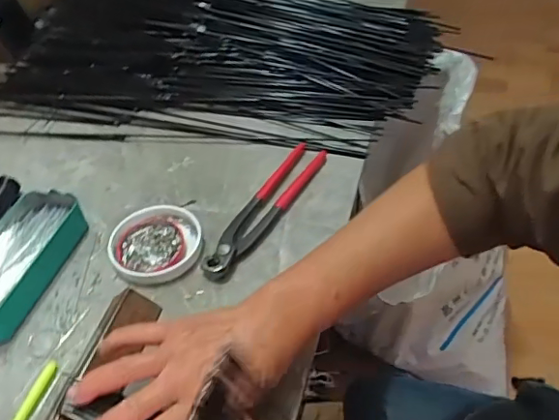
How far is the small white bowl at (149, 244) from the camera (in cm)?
53.1
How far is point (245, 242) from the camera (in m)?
0.550
